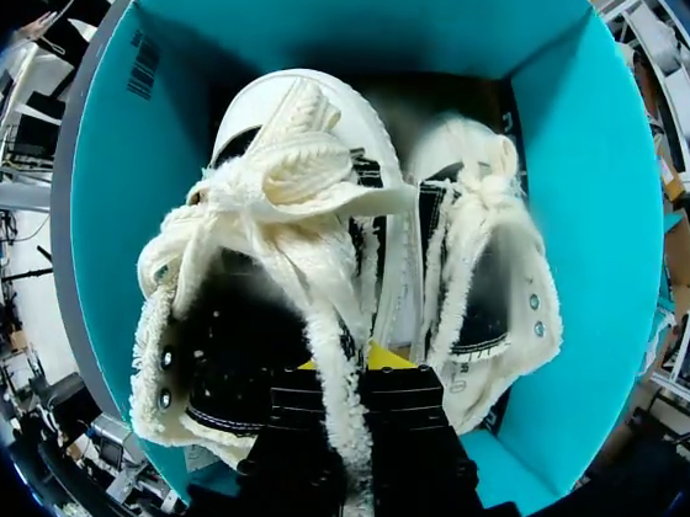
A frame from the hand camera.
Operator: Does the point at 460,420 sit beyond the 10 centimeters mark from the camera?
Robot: yes
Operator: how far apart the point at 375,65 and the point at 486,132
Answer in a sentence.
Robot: The distance is about 11 centimeters.
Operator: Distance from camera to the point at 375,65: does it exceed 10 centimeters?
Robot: yes
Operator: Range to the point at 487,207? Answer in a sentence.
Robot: It's roughly 13 centimeters from the lens.
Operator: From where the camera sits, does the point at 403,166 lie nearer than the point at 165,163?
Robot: no
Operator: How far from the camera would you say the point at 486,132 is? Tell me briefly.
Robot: Looks like 15 centimeters.
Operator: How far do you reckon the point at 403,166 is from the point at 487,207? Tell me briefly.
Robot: Close to 8 centimeters.
